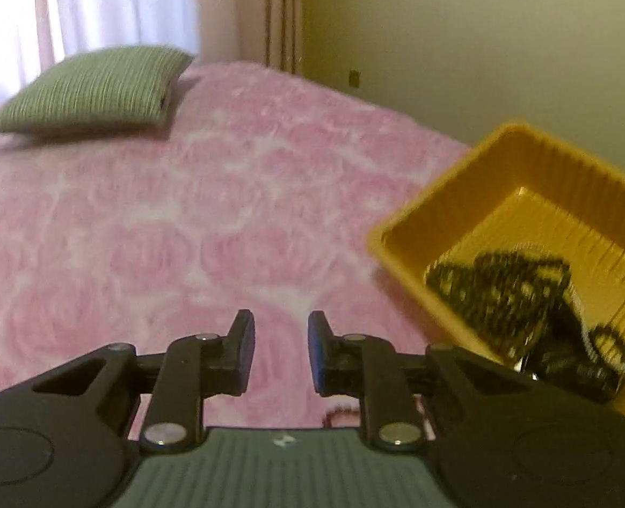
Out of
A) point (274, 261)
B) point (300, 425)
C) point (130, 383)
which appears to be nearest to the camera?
point (130, 383)

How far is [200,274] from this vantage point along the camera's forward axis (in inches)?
14.49

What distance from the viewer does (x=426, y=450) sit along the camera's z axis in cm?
6.0

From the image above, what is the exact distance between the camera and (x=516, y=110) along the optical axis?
1286 millimetres

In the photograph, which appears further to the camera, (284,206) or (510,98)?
(510,98)

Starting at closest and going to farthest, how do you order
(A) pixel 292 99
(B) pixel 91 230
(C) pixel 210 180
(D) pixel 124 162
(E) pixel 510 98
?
(B) pixel 91 230 → (C) pixel 210 180 → (D) pixel 124 162 → (A) pixel 292 99 → (E) pixel 510 98

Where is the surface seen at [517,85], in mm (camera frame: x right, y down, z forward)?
(766, -597, 1236)

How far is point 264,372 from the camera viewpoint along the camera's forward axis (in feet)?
0.91

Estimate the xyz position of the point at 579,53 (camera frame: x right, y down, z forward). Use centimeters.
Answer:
(90.0, -63.1, 98.3)

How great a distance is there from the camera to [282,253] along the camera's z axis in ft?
1.30

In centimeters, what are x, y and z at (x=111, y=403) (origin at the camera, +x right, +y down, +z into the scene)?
(-4.0, 3.2, 7.1)

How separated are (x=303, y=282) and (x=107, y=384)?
292 millimetres

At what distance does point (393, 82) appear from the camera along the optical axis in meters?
1.74

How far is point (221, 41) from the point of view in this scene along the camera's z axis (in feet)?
5.41

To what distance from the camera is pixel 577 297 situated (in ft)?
0.92

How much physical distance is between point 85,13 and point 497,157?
1.65 m

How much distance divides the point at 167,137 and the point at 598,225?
68.5 cm

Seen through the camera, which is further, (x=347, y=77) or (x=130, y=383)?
(x=347, y=77)

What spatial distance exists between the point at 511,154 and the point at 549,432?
14.16 inches

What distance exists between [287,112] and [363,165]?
0.910ft

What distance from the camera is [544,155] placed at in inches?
12.78

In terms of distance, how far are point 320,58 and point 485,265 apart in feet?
6.62

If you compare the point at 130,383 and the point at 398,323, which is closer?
the point at 130,383
